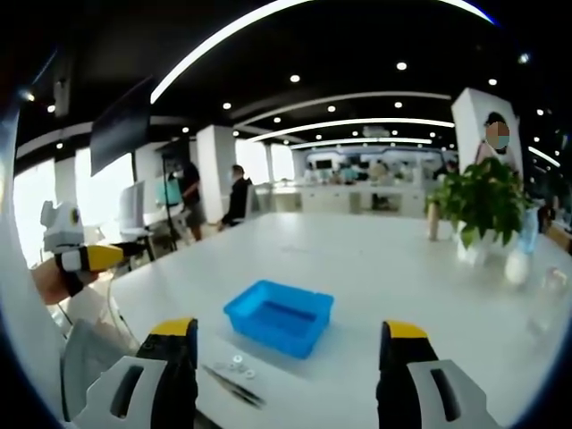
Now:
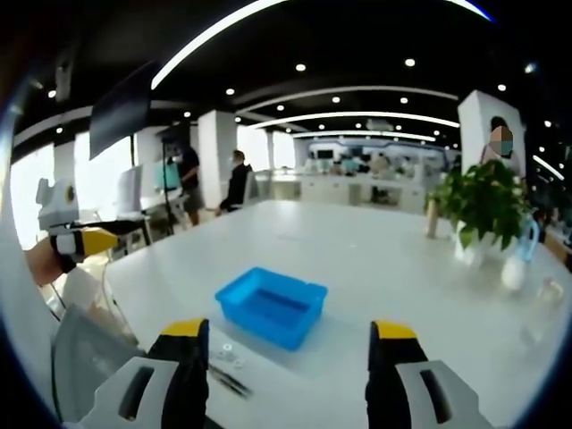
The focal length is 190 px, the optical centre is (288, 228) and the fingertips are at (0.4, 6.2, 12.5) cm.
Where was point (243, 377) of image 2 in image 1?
[255, 387]
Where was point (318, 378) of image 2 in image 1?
[329, 384]
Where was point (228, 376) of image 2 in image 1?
[240, 387]
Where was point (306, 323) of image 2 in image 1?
[314, 332]
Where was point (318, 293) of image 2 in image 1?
[325, 302]
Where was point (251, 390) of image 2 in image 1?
[263, 399]
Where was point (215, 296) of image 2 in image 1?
[224, 309]
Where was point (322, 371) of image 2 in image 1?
[332, 376]
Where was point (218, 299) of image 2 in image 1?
[227, 313]
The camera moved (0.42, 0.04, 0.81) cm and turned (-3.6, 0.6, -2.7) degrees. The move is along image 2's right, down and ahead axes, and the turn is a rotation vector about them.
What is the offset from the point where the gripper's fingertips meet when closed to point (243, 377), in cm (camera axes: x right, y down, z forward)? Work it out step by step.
In image 1: (255, 387)
Lens distortion: too large to triangulate
Depth ≈ 20.2 cm
Right of the camera ≈ -6.3 cm
Down from the camera ≈ 21.0 cm
From the fingertips = (right, down, depth) − fingertips = (-6.3, 21.0, 20.2) − (0.4, 6.2, 12.5) = (-6.7, 14.8, 7.7) cm
Is that point where the fingertips would close? no
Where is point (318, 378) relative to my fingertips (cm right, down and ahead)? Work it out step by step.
In image 1: (329, 384)
Lens distortion: too large to triangulate
Depth ≈ 20.1 cm
Right of the camera ≈ 4.2 cm
Down from the camera ≈ 20.8 cm
From the fingertips = (right, down, depth) − fingertips = (4.2, 20.8, 20.1) − (0.4, 6.2, 12.5) = (3.8, 14.6, 7.6) cm
Is that point where the fingertips would close? no
